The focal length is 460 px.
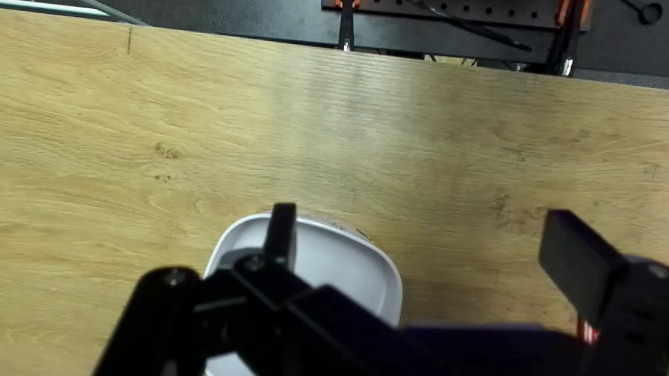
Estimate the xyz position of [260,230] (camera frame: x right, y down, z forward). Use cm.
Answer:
(-7.2, 4.1, 44.3)

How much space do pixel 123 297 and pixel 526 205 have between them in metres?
0.415

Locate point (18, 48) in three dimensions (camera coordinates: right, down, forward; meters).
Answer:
(-0.310, -0.137, 0.442)

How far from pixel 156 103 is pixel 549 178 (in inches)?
15.15

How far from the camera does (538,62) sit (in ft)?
1.733

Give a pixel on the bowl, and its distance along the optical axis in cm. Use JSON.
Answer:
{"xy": [358, 266], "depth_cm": 45.3}

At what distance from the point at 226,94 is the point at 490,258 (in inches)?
11.91

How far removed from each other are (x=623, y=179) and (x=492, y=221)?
4.95 inches

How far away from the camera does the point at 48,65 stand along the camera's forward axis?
0.444 metres

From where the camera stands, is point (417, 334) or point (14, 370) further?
point (14, 370)

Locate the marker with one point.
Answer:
(587,330)

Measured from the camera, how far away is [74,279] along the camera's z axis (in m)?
0.474

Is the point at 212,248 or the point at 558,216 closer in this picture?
the point at 558,216

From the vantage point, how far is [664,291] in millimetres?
109

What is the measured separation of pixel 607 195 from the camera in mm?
442

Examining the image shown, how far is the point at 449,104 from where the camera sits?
43.2 cm

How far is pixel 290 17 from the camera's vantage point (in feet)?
1.773

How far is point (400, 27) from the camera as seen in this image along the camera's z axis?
53.1 centimetres
